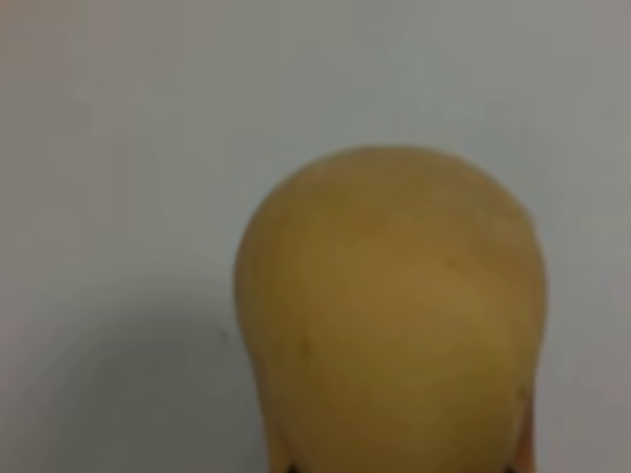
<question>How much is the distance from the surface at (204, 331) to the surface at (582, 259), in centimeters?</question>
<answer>roughly 8.2 cm</answer>
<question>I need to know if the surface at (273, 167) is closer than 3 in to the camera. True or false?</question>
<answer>False.</answer>
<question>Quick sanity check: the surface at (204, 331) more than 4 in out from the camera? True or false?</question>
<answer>True.</answer>
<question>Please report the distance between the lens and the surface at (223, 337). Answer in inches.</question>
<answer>Looks like 7.3 in.</answer>
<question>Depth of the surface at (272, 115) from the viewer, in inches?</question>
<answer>I'd say 7.7 in.</answer>
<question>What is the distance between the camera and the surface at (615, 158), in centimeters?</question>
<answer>I'd say 19.3 cm.</answer>
